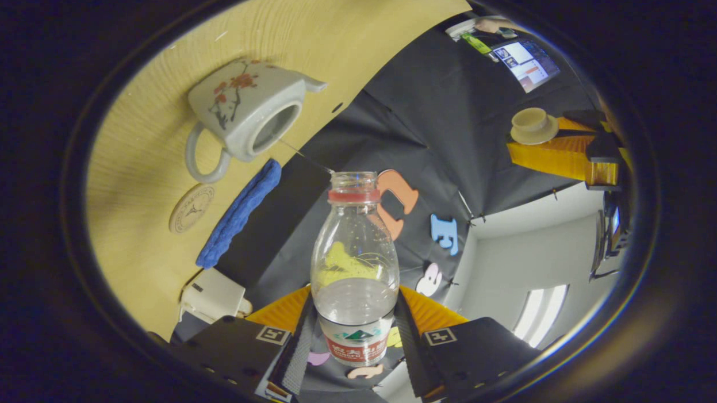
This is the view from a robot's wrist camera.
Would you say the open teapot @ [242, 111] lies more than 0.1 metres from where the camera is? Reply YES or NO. NO
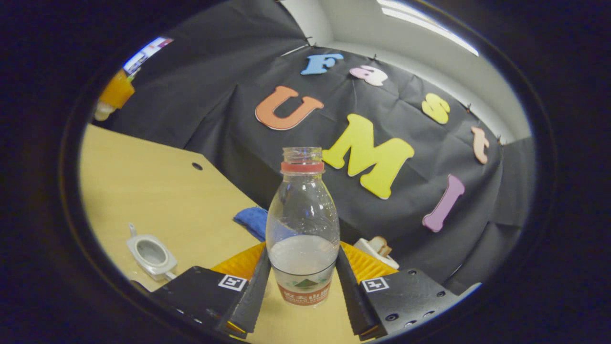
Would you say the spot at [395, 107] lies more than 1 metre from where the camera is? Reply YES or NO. NO
